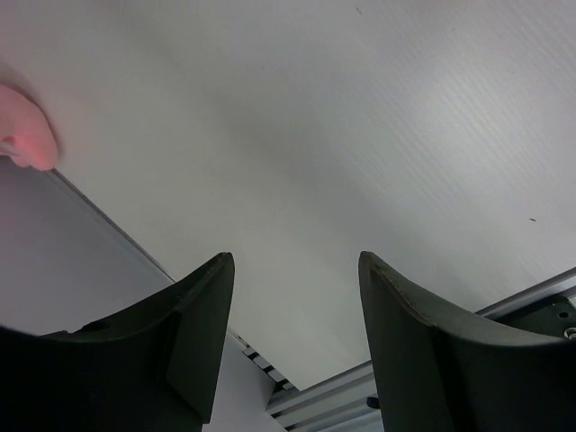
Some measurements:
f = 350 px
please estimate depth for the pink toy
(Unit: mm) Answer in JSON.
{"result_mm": 354}
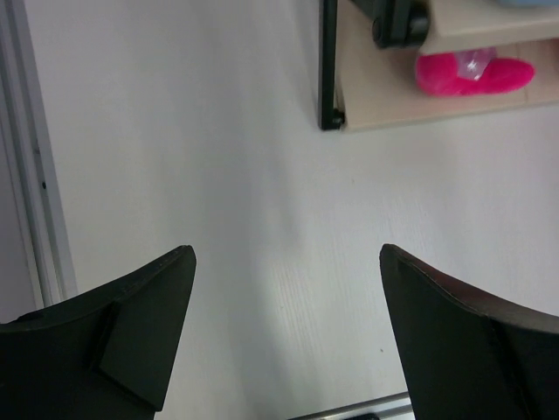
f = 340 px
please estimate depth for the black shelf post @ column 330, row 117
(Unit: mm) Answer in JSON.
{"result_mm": 400}
